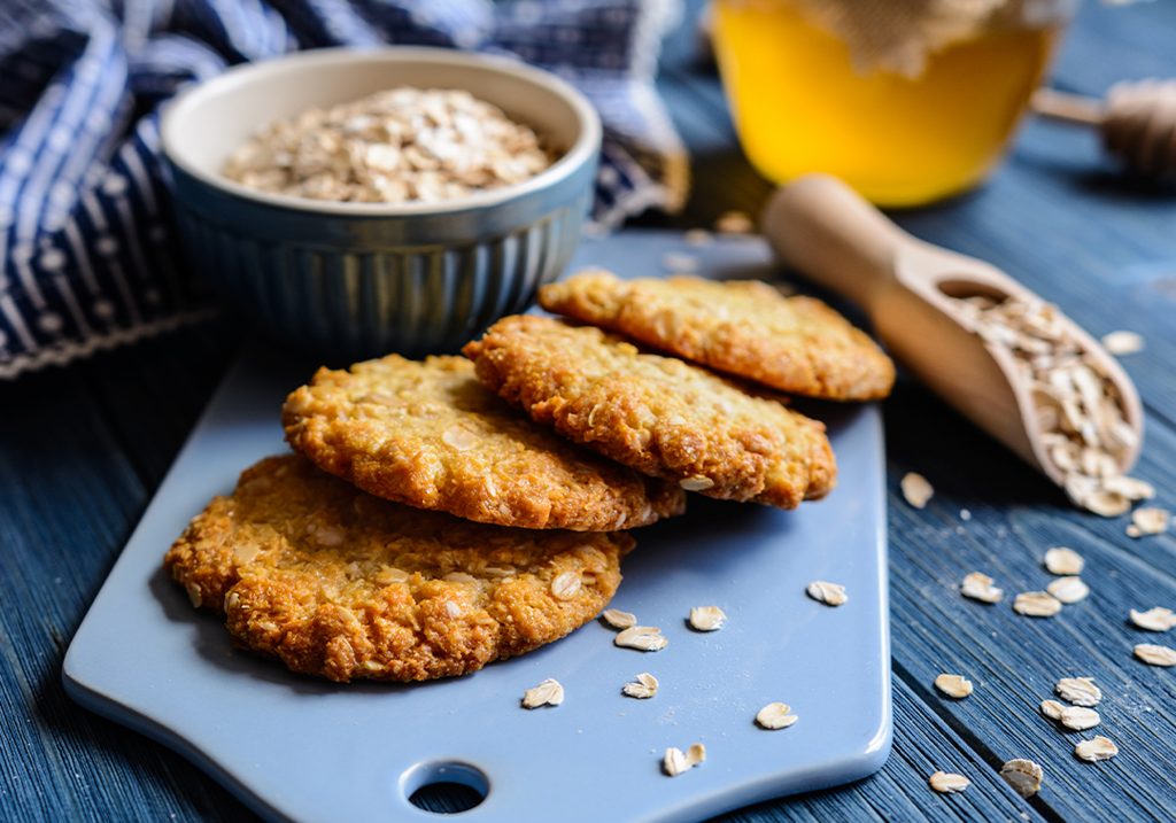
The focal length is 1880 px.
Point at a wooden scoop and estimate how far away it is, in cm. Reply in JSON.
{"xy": [925, 309], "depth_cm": 43.8}
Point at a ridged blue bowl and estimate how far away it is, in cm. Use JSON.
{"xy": [378, 245], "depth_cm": 41.0}
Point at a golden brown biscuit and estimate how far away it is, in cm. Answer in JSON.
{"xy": [384, 579], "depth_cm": 36.0}
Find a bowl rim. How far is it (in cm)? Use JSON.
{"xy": [383, 56], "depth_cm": 46.8}
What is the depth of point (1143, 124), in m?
0.535
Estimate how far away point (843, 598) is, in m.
0.377
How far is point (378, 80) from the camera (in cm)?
46.9
